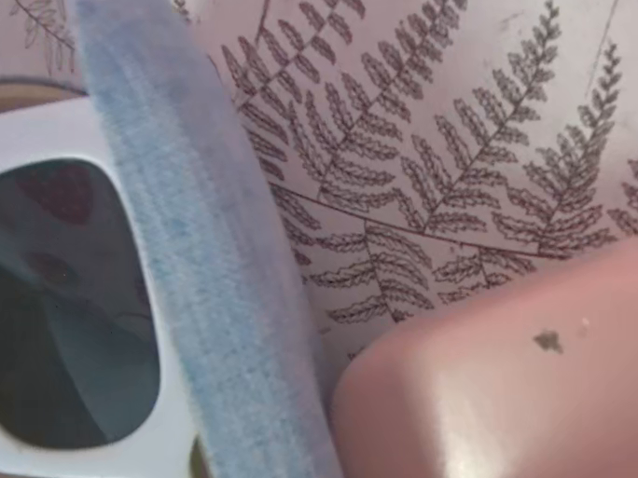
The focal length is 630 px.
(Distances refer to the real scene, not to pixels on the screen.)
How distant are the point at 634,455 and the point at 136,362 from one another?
0.076m

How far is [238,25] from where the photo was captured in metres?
0.139

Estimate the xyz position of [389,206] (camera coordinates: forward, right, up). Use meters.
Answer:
(0.126, 0.015, 0.006)

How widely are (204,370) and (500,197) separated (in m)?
0.059

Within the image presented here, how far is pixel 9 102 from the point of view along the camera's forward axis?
0.112 meters

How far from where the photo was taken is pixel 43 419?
4.15 inches

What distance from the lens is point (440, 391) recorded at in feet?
0.302

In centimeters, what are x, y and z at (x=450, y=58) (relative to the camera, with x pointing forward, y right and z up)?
(11.5, 2.5, 3.1)

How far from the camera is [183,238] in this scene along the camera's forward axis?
3.68 inches

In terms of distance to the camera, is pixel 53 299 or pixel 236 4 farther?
pixel 236 4

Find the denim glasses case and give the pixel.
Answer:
(236, 334)

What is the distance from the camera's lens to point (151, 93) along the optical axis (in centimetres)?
9.7

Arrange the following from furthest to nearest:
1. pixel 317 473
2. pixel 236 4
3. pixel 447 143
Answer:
pixel 236 4, pixel 447 143, pixel 317 473

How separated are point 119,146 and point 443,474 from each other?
64mm

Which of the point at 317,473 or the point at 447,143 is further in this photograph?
the point at 447,143

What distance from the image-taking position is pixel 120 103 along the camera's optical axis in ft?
0.317

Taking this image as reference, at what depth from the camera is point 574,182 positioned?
4.16 inches
